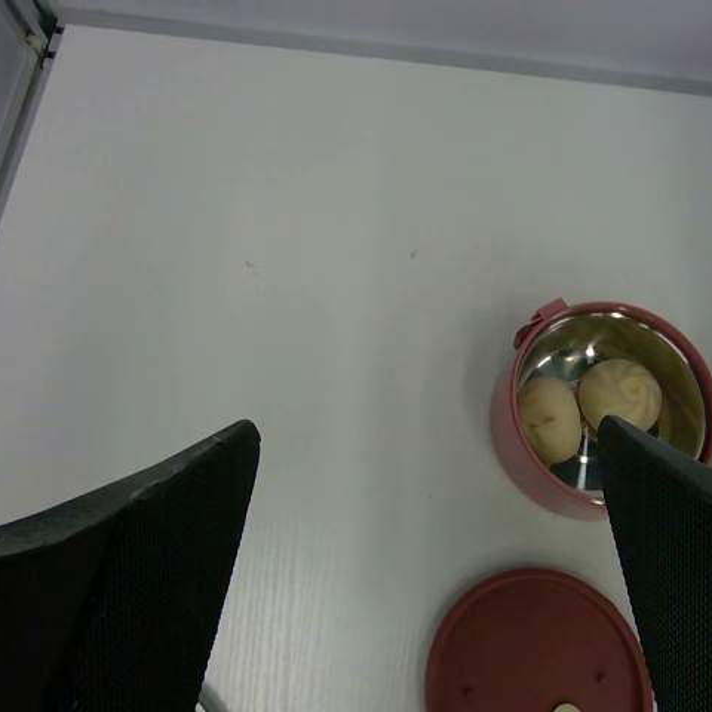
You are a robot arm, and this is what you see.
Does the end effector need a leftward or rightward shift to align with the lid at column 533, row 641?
right
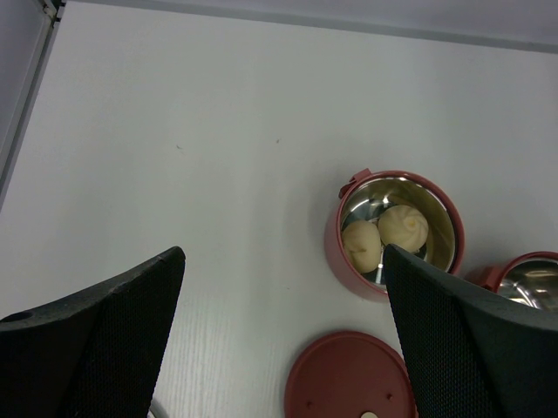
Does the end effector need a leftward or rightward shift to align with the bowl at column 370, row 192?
right
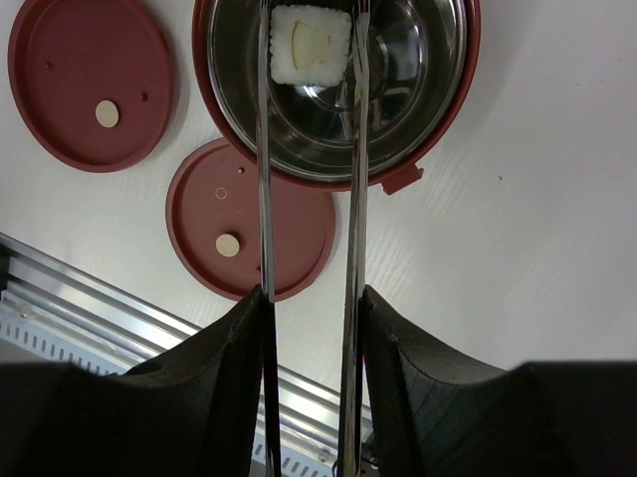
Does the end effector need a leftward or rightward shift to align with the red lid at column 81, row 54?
left
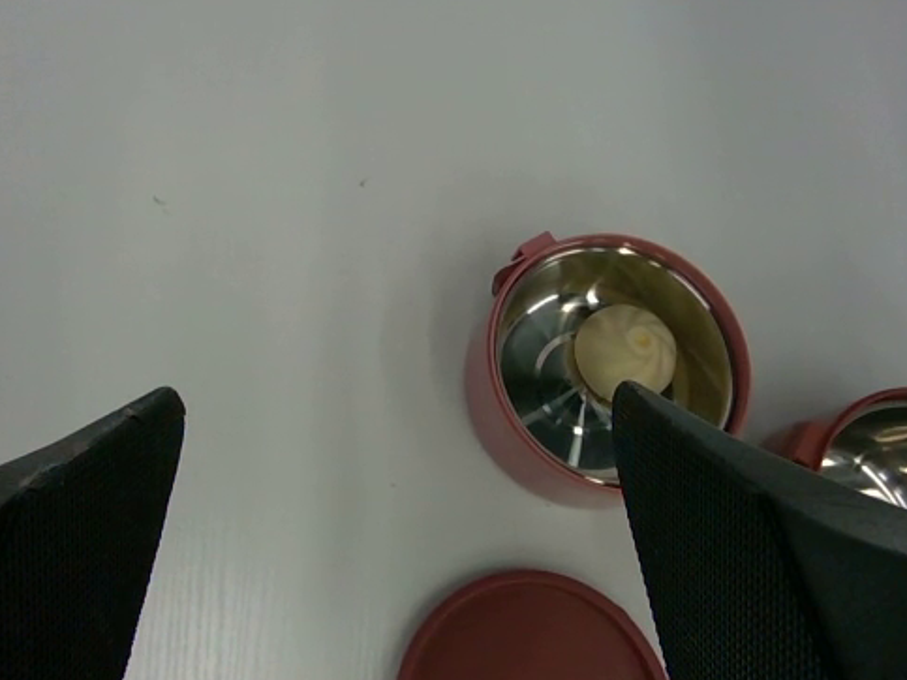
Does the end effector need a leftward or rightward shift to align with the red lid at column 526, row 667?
right
